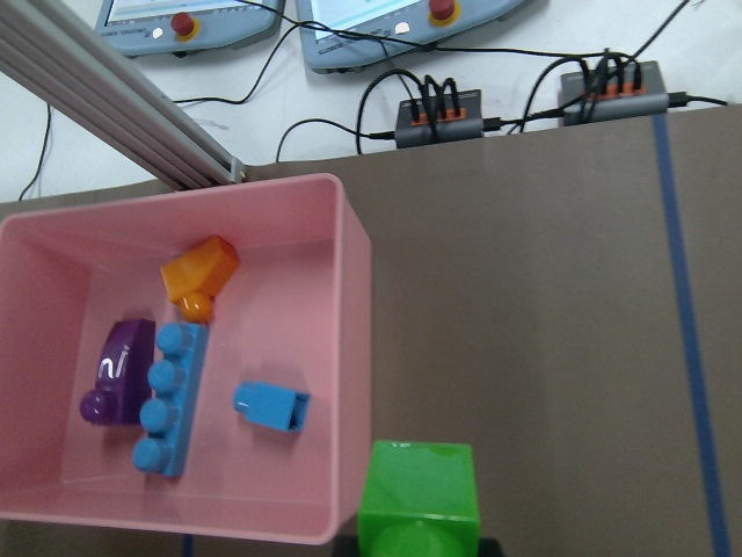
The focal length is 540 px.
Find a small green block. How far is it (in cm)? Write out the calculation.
Location: (419, 511)
Edge pixels: (363, 498), (475, 498)
Size in pixels = 475 - 363 = 112 px
True size ≈ 2.9 cm
Depth = focal length · true size / size in pixels = 540 · 2.9 / 112 = 14.0 cm
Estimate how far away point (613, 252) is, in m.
0.412
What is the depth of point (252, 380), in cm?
47.1
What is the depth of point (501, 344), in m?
0.417
